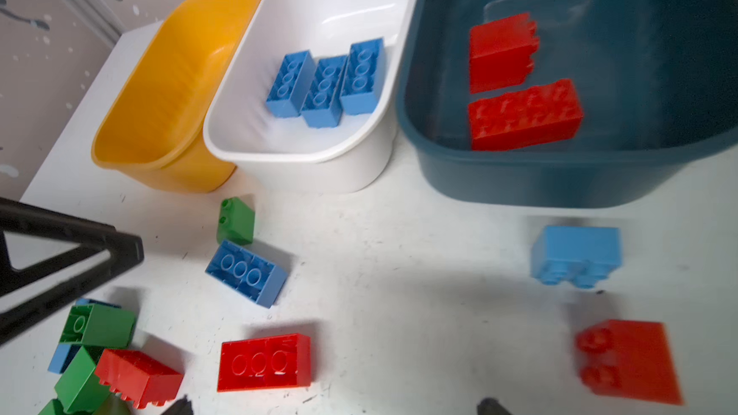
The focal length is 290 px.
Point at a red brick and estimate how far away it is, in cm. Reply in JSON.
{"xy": [263, 360], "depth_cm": 19.9}
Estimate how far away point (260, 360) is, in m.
0.200
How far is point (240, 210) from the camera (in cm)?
25.9
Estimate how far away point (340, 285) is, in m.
0.221
